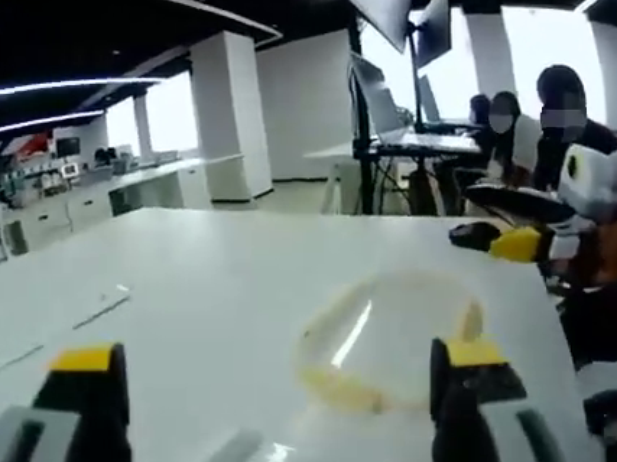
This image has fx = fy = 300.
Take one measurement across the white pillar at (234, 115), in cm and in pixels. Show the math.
Physical size ≈ 100.5 cm
Edge pixels: (198, 120), (261, 112)
Apparent size = √((261 - 198)² + (120 - 112)²) = 64 px
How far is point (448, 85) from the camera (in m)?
3.94
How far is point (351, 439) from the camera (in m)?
0.17
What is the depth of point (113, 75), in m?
4.57
